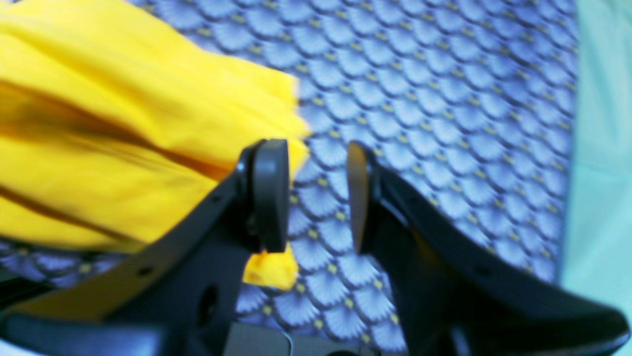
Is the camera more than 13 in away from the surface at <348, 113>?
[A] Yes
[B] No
B

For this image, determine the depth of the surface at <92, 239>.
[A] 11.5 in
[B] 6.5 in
B

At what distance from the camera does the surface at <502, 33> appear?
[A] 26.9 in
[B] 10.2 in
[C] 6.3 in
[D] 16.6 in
B

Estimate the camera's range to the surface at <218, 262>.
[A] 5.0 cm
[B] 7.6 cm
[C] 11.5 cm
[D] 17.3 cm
B

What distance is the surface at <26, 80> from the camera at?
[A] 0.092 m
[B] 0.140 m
B

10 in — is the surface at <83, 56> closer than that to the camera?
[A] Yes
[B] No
A

